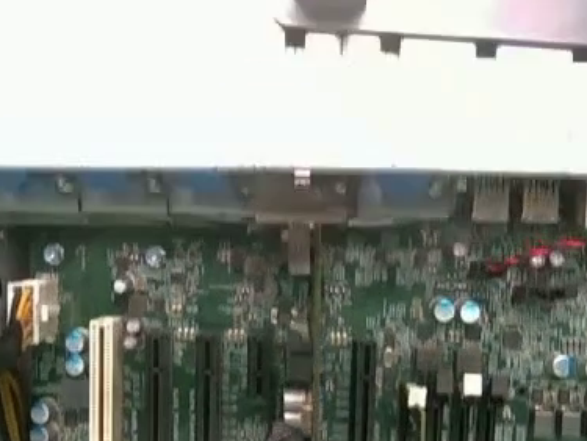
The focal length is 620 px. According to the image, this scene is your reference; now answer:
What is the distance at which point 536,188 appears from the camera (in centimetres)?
22.7

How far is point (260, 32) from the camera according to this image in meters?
0.264

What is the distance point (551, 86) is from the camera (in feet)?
0.310

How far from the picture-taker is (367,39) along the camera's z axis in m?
0.264

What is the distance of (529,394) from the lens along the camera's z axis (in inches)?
9.45

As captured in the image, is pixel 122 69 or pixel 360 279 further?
pixel 360 279

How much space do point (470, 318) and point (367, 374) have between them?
4.4 centimetres

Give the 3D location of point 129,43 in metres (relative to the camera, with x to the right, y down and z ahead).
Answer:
(-0.069, -0.074, 0.262)

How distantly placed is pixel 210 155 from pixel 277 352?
0.158 metres

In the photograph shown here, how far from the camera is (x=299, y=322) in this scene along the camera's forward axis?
241 millimetres

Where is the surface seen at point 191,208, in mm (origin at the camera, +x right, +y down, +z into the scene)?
(-23, -2, 136)

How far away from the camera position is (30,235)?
0.245m

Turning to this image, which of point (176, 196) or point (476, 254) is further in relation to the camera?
point (476, 254)

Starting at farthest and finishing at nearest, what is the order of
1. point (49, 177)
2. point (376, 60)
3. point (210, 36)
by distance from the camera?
point (210, 36) > point (49, 177) > point (376, 60)

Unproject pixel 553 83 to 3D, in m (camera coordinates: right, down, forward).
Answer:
(0.038, -0.020, 0.095)

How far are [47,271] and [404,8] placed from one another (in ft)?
0.590

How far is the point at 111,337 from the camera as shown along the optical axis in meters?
0.229

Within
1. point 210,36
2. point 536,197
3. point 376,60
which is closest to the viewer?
point 376,60

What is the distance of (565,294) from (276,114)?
0.608 feet

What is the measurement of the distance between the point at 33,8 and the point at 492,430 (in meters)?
0.254

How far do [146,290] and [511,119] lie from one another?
18.0 centimetres

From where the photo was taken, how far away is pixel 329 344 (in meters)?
0.241

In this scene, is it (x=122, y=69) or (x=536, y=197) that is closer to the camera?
(x=122, y=69)
